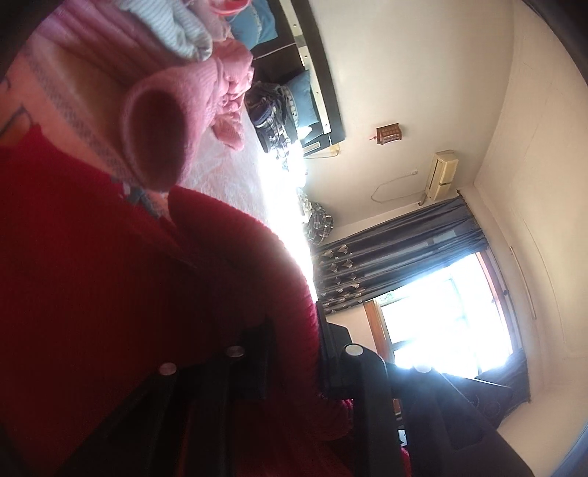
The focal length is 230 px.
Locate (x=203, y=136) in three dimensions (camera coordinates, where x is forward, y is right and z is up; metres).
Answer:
(0.357, -0.166, 0.210)

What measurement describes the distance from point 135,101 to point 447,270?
10.730ft

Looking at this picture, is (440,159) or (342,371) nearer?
(342,371)

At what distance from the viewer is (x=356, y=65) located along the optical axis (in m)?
1.192

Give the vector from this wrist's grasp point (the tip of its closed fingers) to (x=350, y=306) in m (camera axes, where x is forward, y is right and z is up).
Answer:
(2.503, 0.694, -0.658)

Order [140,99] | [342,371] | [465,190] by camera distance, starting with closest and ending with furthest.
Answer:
[342,371] < [140,99] < [465,190]

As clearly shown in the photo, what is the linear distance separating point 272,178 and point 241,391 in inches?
38.21

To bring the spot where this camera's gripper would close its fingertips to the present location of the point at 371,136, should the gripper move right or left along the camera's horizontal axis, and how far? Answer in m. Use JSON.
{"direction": "right", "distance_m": 0.728}

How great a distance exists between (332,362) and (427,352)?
3.029 metres

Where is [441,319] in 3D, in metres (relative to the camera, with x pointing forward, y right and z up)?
(2.341, 1.890, -0.887)

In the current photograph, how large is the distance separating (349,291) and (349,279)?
16.6cm

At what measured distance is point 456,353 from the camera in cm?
209.6

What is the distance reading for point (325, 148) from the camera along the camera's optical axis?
181.4cm

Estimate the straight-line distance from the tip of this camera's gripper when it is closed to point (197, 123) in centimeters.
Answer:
16.2

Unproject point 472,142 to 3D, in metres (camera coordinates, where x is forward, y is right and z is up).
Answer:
(1.898, 2.231, 1.336)

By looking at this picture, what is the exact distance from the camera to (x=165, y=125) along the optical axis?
14.8 cm

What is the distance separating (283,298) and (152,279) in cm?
12.1

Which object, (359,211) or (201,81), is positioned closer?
(201,81)

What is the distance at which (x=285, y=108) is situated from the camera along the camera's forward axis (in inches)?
41.21

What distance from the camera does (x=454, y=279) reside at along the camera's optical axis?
243.7cm

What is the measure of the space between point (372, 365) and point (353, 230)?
3116 millimetres

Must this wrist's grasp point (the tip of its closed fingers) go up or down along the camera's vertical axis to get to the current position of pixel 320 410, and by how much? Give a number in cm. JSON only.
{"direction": "down", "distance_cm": 3.4}

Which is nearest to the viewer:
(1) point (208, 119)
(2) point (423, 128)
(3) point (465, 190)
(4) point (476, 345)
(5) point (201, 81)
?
(5) point (201, 81)

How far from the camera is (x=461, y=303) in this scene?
2300 millimetres

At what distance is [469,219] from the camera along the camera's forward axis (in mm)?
2478

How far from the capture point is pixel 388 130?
173.9 centimetres

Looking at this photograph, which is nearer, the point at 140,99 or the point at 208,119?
the point at 140,99
